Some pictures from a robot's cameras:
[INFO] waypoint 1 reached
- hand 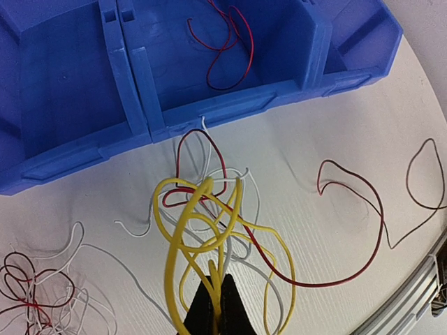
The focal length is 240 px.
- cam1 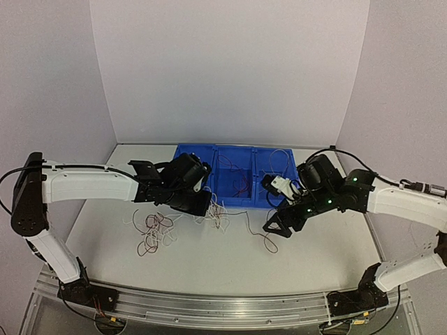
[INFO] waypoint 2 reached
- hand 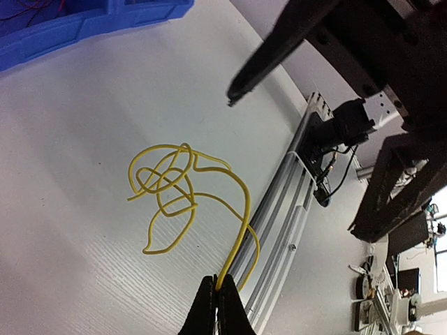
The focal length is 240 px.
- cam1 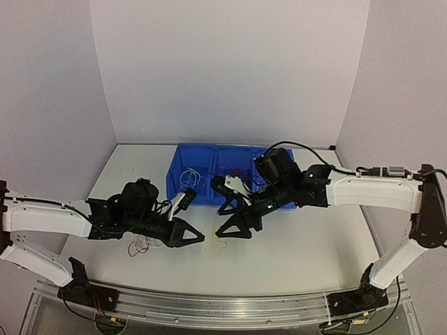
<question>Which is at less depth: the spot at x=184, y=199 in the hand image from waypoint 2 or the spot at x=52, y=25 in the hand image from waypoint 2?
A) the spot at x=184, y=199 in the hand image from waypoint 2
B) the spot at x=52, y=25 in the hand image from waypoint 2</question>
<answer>B</answer>
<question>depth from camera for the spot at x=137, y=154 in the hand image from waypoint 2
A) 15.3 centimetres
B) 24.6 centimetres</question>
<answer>B</answer>
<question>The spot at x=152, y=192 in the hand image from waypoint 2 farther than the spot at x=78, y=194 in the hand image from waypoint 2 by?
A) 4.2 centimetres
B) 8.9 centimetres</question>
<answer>A</answer>
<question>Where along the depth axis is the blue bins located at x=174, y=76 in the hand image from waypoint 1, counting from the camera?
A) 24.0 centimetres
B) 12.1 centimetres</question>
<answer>A</answer>
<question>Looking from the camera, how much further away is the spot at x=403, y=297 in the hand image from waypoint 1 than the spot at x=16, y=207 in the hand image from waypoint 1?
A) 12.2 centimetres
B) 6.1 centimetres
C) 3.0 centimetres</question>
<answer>B</answer>
